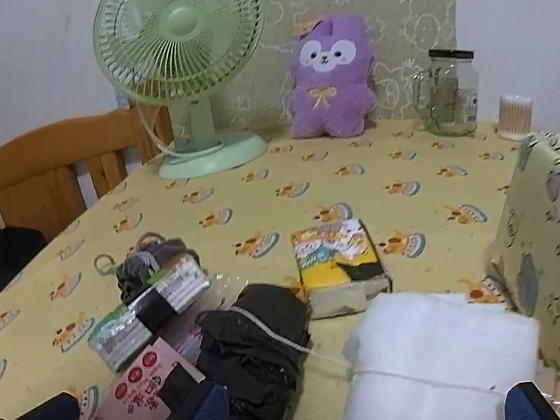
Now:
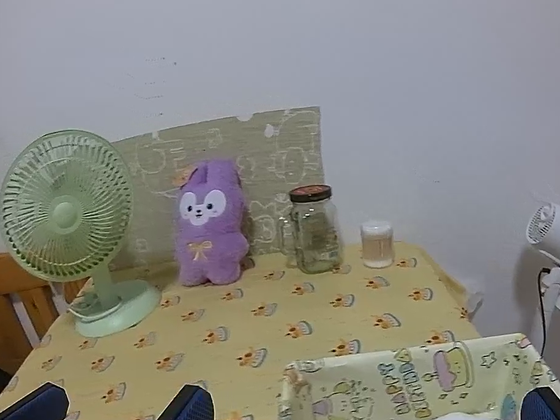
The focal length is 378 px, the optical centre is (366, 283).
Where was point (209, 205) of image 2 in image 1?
[336, 52]
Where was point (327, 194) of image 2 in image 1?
[469, 54]
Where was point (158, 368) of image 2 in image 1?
[278, 195]
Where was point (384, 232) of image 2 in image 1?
[526, 104]
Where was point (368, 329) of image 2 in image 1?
hidden
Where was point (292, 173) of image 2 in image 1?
[424, 40]
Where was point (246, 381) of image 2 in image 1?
[403, 205]
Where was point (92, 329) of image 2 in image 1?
[181, 171]
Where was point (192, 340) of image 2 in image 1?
[320, 173]
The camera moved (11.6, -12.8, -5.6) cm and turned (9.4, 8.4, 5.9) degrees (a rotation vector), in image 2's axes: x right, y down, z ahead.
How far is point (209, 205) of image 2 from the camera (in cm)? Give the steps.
Match in image 1: (336, 52)
Lens distortion: too large to triangulate
Depth ≈ 60.3 cm
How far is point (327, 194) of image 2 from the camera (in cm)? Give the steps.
Match in image 1: (469, 54)
Lens distortion: too large to triangulate
Depth ≈ 60.6 cm
